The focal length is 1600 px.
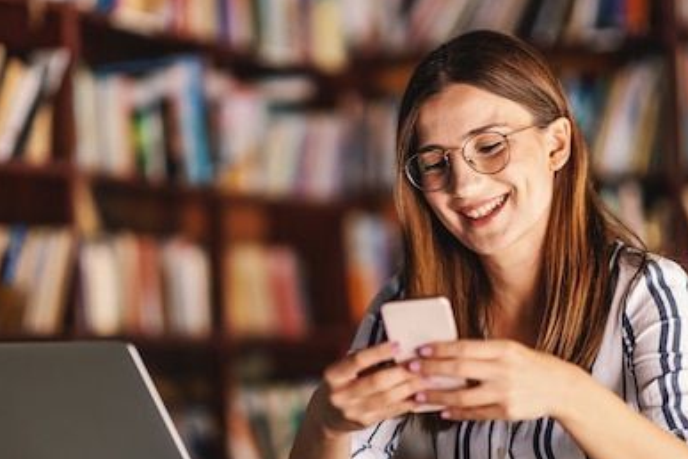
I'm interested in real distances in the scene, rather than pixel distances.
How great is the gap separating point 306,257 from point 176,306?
67cm

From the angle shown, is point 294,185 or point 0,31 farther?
point 294,185

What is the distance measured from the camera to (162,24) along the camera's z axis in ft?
13.0

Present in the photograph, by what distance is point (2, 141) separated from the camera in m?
3.53

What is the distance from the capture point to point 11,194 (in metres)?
3.73

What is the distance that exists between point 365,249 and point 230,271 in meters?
0.43

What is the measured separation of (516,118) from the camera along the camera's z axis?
2034 millimetres

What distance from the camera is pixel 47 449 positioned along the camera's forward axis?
1.58 m

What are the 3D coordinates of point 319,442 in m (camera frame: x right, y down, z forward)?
(-0.03, 0.25, 1.85)

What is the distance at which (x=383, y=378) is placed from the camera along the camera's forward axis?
5.30 feet

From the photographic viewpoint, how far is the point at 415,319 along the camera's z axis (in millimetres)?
1566

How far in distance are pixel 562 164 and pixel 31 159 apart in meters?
1.81

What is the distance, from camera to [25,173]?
3618 mm

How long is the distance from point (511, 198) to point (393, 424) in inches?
13.0

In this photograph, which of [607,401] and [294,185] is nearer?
[607,401]

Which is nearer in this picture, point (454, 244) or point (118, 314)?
point (454, 244)

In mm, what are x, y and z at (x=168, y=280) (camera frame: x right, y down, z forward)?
(-443, 128, 4028)

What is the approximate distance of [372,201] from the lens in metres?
4.62

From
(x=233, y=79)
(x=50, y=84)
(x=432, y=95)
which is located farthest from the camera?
(x=233, y=79)

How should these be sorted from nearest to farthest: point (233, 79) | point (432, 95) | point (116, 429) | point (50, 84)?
1. point (116, 429)
2. point (432, 95)
3. point (50, 84)
4. point (233, 79)

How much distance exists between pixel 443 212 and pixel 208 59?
2226 mm

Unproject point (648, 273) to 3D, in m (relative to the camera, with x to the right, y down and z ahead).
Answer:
(0.37, 0.05, 1.96)

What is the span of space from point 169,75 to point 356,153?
2.50 feet
